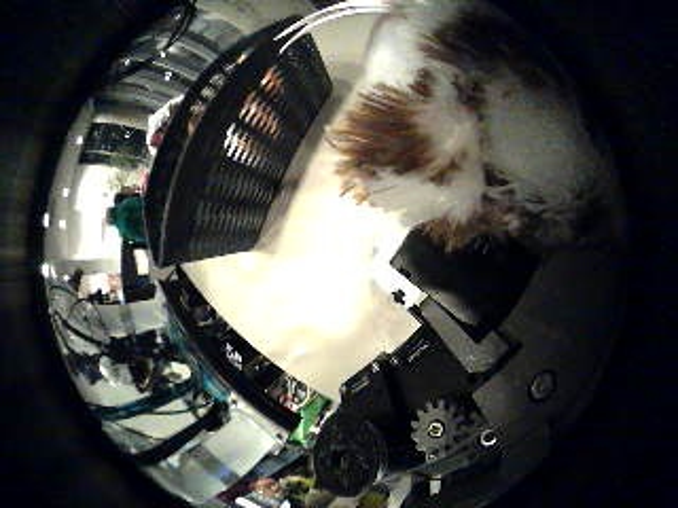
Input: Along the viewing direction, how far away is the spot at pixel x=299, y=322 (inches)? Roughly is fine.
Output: approx. 8 in
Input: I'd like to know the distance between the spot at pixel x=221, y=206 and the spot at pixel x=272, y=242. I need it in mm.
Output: approx. 89 mm
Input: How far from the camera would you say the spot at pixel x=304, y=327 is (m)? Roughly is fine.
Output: approx. 0.21 m
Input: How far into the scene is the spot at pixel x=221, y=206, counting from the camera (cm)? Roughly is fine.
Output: approx. 15 cm
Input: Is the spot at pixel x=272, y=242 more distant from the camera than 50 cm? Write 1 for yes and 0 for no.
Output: 0
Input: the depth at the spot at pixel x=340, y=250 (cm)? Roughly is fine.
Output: approx. 19 cm
